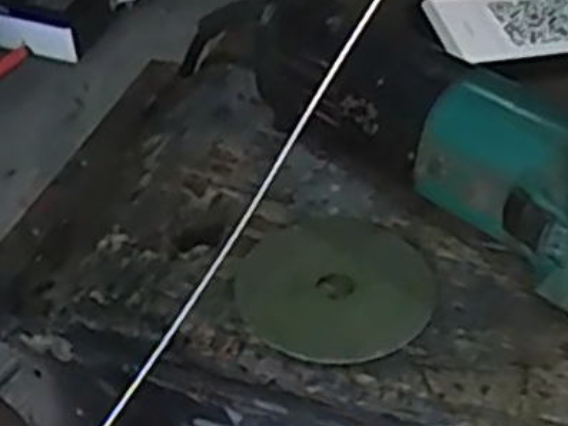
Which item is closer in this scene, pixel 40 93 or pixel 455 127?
pixel 455 127

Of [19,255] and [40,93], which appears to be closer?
[19,255]

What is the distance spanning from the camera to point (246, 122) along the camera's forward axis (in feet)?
1.637

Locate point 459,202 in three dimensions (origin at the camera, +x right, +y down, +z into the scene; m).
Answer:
(0.073, -0.004, 0.410)

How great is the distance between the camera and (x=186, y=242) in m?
0.439

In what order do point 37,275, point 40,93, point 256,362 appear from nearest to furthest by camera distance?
1. point 256,362
2. point 37,275
3. point 40,93

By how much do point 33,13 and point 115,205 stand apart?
1.218 m

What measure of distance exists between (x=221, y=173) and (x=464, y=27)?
170 mm

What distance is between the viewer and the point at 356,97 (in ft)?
1.418

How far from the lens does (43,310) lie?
0.424m

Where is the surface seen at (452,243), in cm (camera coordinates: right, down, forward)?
(7.4, 1.4, 43.5)

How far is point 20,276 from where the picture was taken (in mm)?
435

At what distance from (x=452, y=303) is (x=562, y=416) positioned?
0.067 metres

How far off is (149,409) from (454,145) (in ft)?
0.564

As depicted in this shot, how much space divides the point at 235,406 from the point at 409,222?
0.374ft

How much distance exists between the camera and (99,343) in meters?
0.414

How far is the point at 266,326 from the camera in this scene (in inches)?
15.71

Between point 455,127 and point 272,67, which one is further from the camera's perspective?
point 272,67

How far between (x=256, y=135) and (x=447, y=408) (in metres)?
0.180

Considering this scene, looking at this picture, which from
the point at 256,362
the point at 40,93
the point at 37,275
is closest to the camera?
the point at 256,362

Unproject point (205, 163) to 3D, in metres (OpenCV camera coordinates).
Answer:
(-0.037, -0.023, 0.471)

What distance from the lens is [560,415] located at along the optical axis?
36.8cm

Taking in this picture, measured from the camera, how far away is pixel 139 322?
1.337 feet
